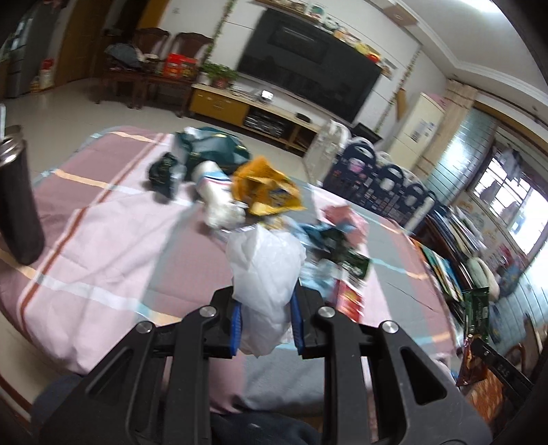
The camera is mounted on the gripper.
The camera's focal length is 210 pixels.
camera depth of the point at (196, 155) (centimeters) ... 34.7
est. distance the point at (121, 85) to the point at (196, 155) (centimeters) ... 278.7
viewer distance to the point at (145, 269) (centimeters) ... 21.6
depth to the point at (140, 172) (centimeters) ... 34.0
depth reading for the point at (421, 210) (centimeters) ... 174.8
farther from camera (the point at (121, 85) vs the point at (222, 188)) ... point at (121, 85)
camera-to-point at (399, 109) distance (centimeters) ... 223.9
straight-line distance the point at (421, 210) to the point at (399, 109) (centimeters) ... 158.2
